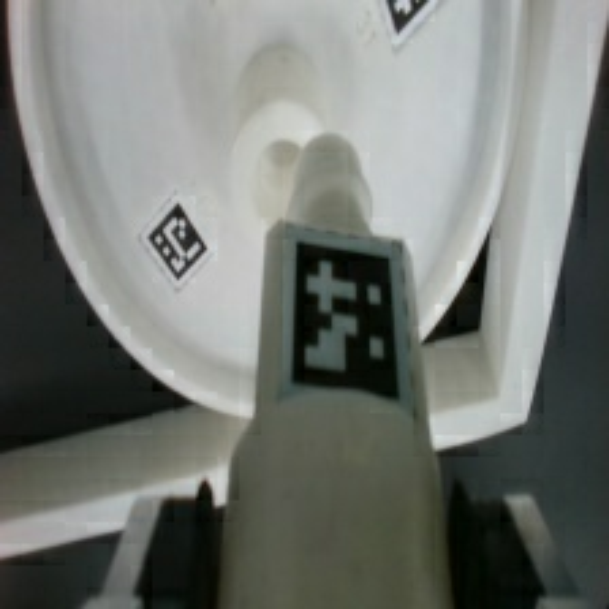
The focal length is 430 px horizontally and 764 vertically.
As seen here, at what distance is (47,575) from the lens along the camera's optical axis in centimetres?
33.3

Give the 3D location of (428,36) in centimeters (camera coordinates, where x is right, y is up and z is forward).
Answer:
(5.1, 6.3, 18.4)

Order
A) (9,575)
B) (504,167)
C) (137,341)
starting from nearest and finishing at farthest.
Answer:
(504,167) < (137,341) < (9,575)

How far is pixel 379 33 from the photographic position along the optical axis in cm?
18.2

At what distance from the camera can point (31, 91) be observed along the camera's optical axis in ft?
0.54

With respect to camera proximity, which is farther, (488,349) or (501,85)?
(488,349)

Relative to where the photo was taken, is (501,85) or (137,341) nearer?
(501,85)

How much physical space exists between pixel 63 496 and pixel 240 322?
126mm

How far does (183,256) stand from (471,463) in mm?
224

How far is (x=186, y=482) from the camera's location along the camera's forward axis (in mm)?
254

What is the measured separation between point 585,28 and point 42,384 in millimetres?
284

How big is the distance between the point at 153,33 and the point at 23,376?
0.15 meters

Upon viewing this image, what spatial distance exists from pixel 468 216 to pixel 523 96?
0.137 ft

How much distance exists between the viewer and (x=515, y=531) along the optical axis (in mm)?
78

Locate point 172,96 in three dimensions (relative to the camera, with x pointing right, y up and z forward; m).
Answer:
(-0.058, 0.049, 0.184)

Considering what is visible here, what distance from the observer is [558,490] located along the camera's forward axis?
1.128 ft

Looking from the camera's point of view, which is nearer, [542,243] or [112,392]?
[542,243]

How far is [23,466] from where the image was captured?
26.8 cm

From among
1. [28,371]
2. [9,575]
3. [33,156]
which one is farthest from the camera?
[9,575]

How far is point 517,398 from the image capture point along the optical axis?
0.24 meters

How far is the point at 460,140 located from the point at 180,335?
0.16 metres

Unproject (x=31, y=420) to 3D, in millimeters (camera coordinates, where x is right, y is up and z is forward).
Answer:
(-167, -41, 260)

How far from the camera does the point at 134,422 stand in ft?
0.88
